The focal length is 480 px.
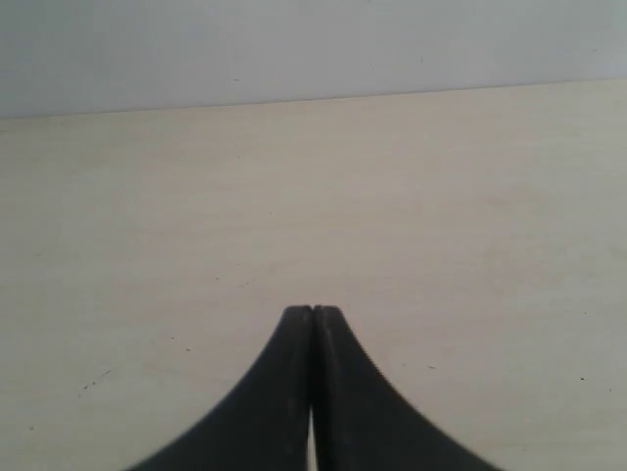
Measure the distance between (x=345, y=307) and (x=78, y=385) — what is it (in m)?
0.185

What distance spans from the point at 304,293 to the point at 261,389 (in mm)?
295

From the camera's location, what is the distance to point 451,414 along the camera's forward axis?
0.289m

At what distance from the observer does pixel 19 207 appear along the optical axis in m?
0.481

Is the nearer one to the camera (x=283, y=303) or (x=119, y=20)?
(x=283, y=303)

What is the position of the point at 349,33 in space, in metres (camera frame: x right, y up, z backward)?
(0.048, 0.231, -0.623)

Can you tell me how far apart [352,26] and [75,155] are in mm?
371

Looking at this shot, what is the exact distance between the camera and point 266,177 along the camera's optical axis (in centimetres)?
51.4

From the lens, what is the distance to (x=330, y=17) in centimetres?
60.7

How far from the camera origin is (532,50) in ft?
2.167

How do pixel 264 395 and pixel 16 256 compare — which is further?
pixel 16 256

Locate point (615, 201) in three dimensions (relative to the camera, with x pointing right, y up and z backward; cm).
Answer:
(28.4, 1.1, -45.6)

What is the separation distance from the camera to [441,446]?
0.210 feet

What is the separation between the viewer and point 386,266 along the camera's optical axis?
394mm

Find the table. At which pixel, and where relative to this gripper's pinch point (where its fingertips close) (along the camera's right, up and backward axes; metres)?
[441, 216], offset (0.118, 0.030, -0.326)

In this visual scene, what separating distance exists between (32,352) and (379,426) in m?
0.342

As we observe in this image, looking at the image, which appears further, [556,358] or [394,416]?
[556,358]

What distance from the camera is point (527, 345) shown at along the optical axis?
0.327 m
